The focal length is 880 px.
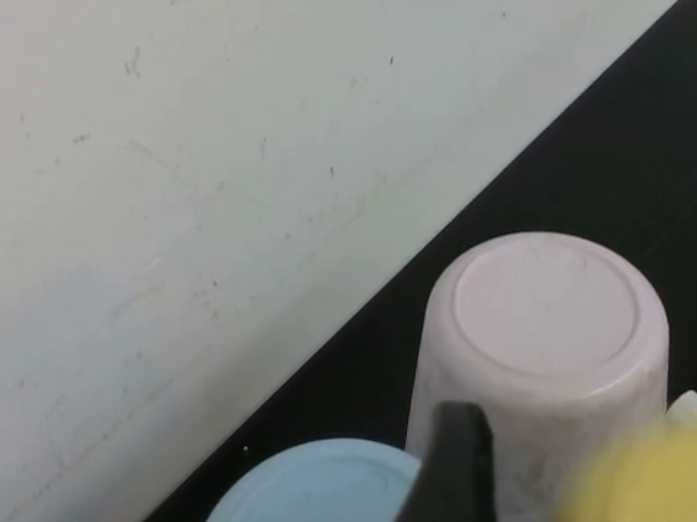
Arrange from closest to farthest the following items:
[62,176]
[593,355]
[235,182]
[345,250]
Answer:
[593,355], [62,176], [235,182], [345,250]

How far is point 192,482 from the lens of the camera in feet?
1.325

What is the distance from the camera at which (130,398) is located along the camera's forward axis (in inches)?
13.52

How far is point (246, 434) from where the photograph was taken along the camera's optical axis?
1.368 feet

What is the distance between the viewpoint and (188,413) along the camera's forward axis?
0.373 m

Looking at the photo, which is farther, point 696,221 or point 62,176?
point 696,221

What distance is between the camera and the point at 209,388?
376mm

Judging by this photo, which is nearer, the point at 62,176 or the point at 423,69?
the point at 62,176

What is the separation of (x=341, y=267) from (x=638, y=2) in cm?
26.6

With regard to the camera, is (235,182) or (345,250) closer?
(235,182)

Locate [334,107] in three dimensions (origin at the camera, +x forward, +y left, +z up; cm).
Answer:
(34.8, 0.6, 6.1)

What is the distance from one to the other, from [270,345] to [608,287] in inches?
7.76

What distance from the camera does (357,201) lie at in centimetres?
39.1

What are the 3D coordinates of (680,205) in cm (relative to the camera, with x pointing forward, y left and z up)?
(50.2, -19.2, 3.2)

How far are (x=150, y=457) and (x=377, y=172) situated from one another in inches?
6.10

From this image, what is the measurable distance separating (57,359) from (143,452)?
7.7 centimetres

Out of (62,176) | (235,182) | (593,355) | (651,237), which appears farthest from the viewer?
(651,237)

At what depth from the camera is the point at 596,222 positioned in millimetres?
496

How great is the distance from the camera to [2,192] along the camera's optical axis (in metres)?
0.255

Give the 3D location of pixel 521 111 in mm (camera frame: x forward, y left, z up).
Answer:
(473, -94, 81)

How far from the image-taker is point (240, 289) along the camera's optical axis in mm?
358

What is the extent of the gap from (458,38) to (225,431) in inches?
8.14

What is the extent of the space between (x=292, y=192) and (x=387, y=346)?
0.128 meters
